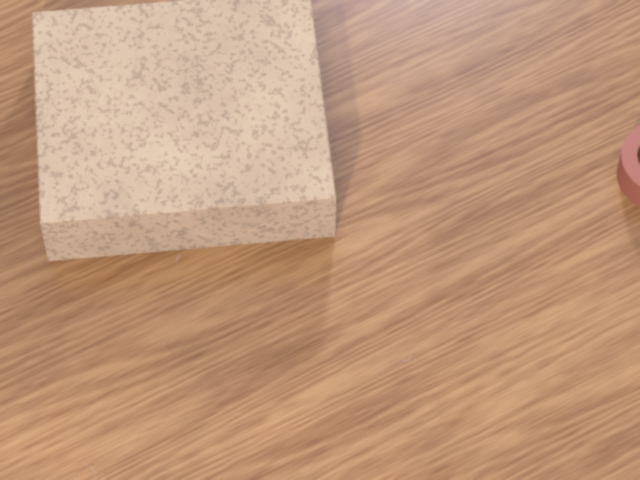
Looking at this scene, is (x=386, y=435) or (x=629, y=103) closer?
(x=386, y=435)

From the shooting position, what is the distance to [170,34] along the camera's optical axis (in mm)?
1103

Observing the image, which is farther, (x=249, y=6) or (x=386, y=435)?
(x=249, y=6)

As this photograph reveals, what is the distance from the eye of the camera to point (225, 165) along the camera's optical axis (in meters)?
1.06

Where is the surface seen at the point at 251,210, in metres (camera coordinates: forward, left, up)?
(1.053, 0.036, 0.015)

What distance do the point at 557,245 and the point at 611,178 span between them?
54 mm

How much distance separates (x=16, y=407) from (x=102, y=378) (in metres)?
0.05

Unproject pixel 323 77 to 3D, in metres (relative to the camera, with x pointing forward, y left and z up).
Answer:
(1.139, -0.002, 0.092)

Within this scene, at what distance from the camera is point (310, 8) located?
1.11m

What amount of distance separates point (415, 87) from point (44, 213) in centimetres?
23.0

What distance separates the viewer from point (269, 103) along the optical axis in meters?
1.08

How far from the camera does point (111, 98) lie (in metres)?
1.08

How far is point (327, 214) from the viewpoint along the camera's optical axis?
1065mm

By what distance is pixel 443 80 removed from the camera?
1.14 meters

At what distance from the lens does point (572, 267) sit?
1.08 m

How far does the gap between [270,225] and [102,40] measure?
0.14 meters

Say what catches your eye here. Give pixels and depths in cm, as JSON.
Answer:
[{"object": "box", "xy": [180, 127], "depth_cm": 107.2}]
